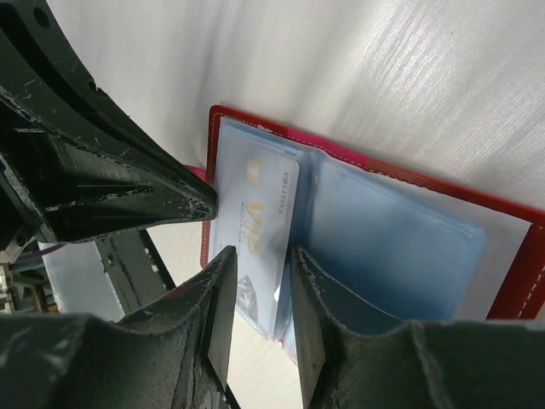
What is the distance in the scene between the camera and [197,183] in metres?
0.175

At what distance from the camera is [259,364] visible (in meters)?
0.195

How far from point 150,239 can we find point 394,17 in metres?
0.254

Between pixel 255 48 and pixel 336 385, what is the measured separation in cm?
14.4

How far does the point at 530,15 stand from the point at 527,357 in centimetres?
8.8

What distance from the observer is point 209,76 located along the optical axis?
18.5cm

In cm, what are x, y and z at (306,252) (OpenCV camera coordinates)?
(1.4, 1.9, 13.7)

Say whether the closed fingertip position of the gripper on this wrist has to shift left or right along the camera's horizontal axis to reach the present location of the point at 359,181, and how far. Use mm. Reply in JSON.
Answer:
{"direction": "right", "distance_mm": 34}

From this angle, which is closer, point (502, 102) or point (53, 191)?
point (502, 102)

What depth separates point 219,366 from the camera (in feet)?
0.297

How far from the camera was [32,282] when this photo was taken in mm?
2713

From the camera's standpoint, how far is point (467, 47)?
3.62 inches

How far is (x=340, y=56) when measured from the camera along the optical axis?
122mm

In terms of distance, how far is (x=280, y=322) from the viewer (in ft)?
0.523

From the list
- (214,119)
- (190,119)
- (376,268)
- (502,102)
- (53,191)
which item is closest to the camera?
(502,102)

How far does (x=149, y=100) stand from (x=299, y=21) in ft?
0.504

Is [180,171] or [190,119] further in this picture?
[190,119]

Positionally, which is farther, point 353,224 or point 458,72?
point 353,224

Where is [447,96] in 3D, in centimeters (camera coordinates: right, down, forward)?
(5.2, -3.3, 9.8)

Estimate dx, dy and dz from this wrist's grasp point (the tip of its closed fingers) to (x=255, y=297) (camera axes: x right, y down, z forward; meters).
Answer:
(-0.005, 0.025, 0.017)

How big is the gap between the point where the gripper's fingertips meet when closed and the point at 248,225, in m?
0.019

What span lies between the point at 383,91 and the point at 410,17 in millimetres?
23

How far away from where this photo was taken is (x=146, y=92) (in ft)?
0.821

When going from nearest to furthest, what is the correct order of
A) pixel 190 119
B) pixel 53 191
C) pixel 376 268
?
pixel 376 268
pixel 53 191
pixel 190 119

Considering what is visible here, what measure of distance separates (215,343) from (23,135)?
12.1 cm

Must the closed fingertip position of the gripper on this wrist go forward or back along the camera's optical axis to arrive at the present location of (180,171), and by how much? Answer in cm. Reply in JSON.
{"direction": "forward", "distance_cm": 2.1}

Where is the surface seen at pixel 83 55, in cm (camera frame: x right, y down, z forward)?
(-20.2, -16.2, 35.2)
